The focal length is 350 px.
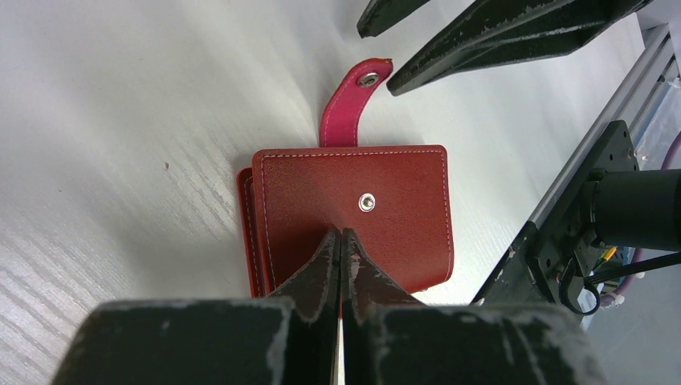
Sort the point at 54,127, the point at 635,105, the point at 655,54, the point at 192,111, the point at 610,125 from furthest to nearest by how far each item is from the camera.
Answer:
the point at 655,54 > the point at 635,105 > the point at 610,125 > the point at 192,111 > the point at 54,127

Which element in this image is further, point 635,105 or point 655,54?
point 655,54

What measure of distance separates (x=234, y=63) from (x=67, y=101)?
0.198 ft

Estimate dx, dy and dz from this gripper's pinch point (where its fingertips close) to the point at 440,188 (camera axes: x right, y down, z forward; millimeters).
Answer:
(51, -21, 33)

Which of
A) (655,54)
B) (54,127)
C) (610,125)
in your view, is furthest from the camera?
(655,54)

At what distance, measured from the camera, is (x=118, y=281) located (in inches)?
4.81

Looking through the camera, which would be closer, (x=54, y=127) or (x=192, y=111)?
(x=54, y=127)

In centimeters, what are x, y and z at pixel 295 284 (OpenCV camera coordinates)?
(-1.3, 2.3, 8.8)

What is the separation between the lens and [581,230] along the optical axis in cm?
28.2

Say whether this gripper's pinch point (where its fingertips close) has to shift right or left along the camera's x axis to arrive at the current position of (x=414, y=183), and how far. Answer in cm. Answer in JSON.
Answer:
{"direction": "right", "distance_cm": 3.6}

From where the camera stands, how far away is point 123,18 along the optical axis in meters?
0.123

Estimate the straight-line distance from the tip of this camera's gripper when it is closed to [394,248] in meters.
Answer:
0.032

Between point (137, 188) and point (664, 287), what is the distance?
0.540 metres

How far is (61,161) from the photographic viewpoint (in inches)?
4.48

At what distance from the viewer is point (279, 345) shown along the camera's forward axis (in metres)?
0.032

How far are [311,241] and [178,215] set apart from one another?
0.173ft

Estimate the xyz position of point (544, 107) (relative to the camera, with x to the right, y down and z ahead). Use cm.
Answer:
(15.7, -6.9, 27.2)

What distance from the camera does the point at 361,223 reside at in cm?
15.7

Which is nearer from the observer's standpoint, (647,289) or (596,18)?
(596,18)

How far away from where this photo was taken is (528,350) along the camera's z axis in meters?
0.031

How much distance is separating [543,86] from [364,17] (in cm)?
19.3

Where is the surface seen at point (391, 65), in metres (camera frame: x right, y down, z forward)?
(0.019, -0.053, 0.144)

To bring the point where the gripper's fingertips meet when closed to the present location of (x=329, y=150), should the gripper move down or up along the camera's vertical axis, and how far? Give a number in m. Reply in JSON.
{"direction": "up", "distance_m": 0.037}

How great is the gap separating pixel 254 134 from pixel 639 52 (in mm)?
447

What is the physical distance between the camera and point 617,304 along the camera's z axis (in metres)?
0.335

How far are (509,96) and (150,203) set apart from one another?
0.775 ft

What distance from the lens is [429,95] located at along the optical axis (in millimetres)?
204
